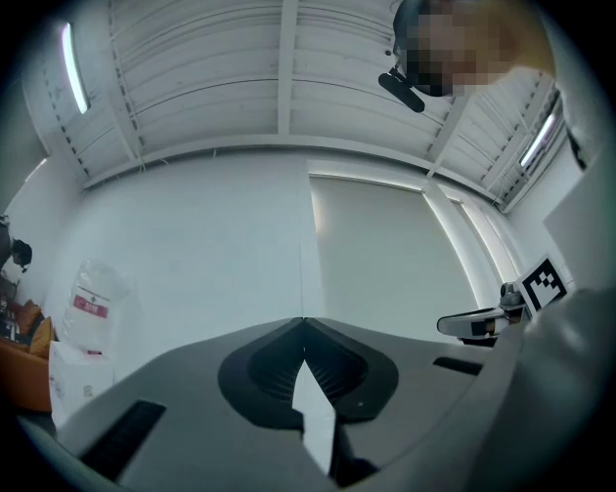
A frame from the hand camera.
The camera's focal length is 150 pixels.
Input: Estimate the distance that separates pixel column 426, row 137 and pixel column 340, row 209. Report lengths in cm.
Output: Approximately 160.2 centimetres.
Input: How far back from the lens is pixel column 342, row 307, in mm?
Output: Approximately 765 millimetres.
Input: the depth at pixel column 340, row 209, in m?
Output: Approximately 1.192 metres.
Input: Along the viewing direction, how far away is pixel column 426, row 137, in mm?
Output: Approximately 1280 millimetres.
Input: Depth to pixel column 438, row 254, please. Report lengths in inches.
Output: Approximately 41.4 inches.
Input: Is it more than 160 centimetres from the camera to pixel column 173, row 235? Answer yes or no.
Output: No.
